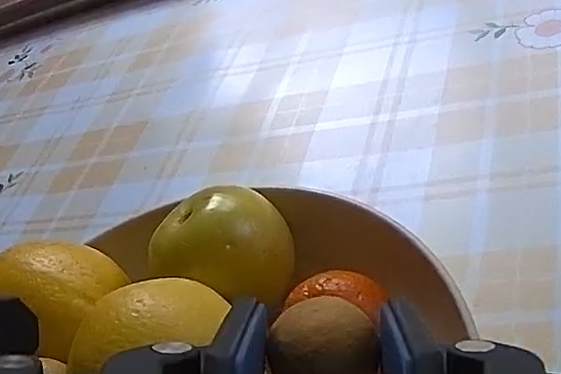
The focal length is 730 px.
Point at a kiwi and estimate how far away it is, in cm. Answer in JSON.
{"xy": [319, 339], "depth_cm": 12.5}
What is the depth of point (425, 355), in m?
0.102
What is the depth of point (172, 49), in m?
0.442
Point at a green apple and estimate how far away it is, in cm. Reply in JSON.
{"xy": [226, 238], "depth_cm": 21.7}
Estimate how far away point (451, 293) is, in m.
0.186
